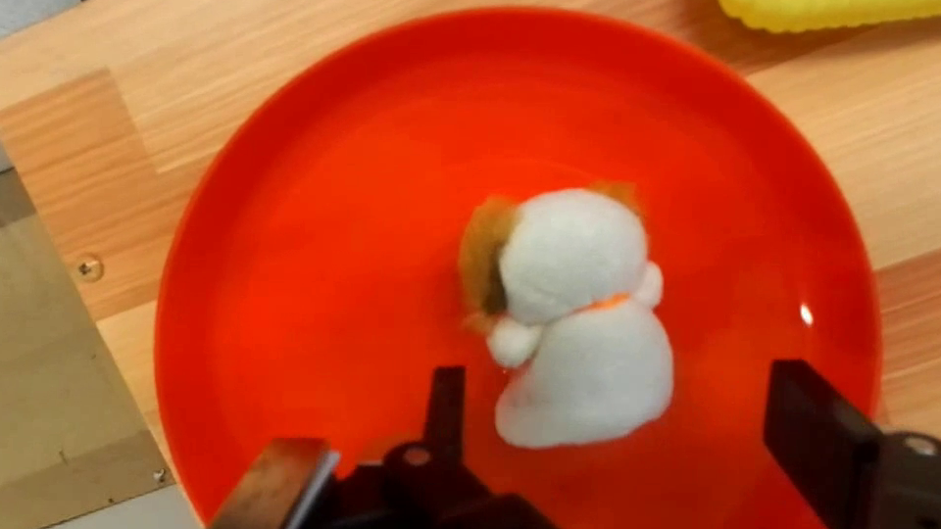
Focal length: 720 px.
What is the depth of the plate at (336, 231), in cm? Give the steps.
True span ≈ 17.6 cm
Opposite edges: (171, 248), (877, 308)
Apparent span = √((877 - 171)² + (308 - 248)²) = 709 px
Depth = focal length × true span / apparent span = 720 × 17.6 / 709 = 17.9 cm
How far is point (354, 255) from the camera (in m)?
0.197
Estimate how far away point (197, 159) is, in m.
0.191
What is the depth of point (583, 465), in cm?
20.8
